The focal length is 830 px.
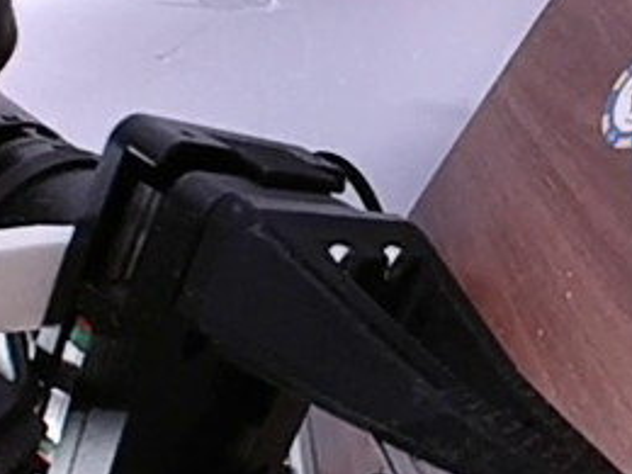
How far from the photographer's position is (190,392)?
14.6cm

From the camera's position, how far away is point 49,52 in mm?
498

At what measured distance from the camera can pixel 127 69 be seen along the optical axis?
507mm

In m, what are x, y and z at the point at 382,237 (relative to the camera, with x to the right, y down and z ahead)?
(0.012, 0.000, 0.154)

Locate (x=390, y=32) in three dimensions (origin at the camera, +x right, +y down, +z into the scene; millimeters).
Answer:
(44, -126, 501)

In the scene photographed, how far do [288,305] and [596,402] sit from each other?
188 millimetres

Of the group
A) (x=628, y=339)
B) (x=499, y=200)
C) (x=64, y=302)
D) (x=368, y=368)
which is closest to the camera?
(x=368, y=368)

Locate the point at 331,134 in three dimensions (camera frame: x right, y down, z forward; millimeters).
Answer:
(10, -66, 535)

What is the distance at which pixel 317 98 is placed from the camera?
0.522 meters

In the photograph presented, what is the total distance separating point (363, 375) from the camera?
122 millimetres

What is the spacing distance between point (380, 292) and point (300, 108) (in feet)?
1.255

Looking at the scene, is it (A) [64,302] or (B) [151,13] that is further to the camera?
(B) [151,13]

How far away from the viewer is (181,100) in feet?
1.706

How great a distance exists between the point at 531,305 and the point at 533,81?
0.447ft

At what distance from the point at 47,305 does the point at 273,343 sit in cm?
4.6

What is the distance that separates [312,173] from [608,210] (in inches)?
7.42

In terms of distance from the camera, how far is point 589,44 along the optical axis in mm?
373

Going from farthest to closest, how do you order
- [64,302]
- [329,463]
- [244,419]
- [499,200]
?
[329,463], [499,200], [244,419], [64,302]

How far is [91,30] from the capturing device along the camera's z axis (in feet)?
1.623

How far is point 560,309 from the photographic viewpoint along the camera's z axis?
31.4 cm

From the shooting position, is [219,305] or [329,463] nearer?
[219,305]

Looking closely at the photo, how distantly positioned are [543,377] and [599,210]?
71mm
